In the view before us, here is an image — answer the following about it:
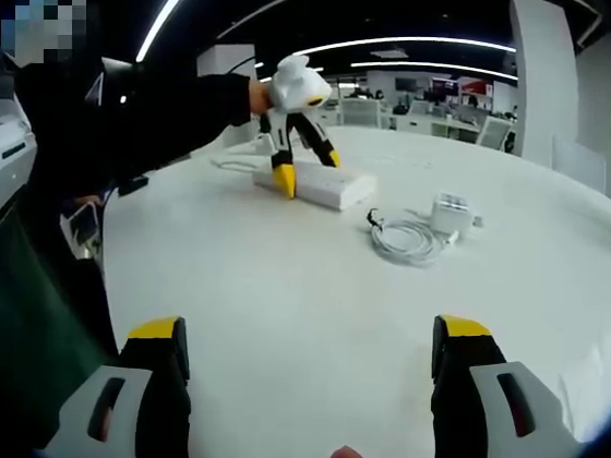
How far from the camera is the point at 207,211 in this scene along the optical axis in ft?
1.061

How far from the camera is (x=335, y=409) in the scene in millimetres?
95

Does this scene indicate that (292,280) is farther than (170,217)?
No

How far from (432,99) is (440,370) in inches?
209.74

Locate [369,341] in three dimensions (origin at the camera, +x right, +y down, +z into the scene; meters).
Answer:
(0.041, 0.073, 0.132)

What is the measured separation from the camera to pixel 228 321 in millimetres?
154

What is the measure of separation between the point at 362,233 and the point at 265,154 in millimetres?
478

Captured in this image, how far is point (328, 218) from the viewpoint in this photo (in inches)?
10.87

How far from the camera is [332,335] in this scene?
0.140 metres

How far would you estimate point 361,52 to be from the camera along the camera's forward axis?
158.70 inches

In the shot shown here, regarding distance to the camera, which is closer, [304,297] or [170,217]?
[304,297]

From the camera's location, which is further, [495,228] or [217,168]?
[217,168]

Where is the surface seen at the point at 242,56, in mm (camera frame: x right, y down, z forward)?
(-1349, -3627, 3728)

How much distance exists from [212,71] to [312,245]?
16.868ft

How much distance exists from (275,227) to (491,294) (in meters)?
0.236

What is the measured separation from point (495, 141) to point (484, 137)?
15.8cm

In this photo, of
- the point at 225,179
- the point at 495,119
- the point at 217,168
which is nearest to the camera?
the point at 225,179

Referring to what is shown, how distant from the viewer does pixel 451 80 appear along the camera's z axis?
3516 millimetres

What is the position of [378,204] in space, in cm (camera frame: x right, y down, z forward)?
(9.8, -3.3, 30.0)

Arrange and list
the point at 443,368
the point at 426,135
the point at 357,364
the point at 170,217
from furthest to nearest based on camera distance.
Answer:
1. the point at 426,135
2. the point at 170,217
3. the point at 357,364
4. the point at 443,368

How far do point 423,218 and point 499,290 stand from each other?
13.5 cm

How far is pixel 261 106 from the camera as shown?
11.72 inches

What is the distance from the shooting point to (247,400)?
0.332 ft
